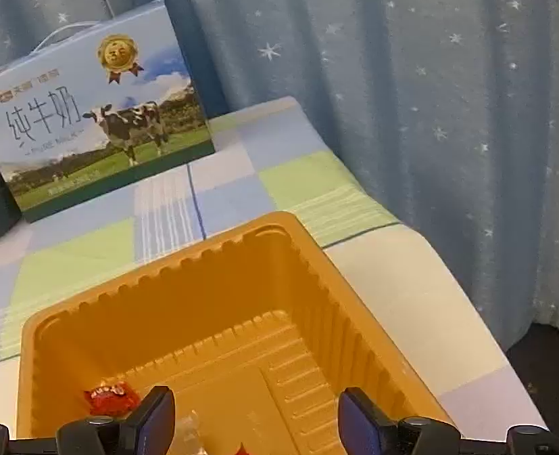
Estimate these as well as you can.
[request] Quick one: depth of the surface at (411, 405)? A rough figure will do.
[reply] It's roughly 21 centimeters from the lens.
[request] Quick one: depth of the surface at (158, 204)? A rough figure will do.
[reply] It's roughly 57 centimeters from the lens.
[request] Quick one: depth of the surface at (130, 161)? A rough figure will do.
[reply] It's roughly 63 centimeters from the lens.
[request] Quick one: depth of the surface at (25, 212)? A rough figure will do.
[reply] It's roughly 62 centimeters from the lens.
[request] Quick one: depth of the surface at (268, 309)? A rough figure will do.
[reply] It's roughly 38 centimeters from the lens.
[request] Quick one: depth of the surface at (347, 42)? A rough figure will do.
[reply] It's roughly 74 centimeters from the lens.
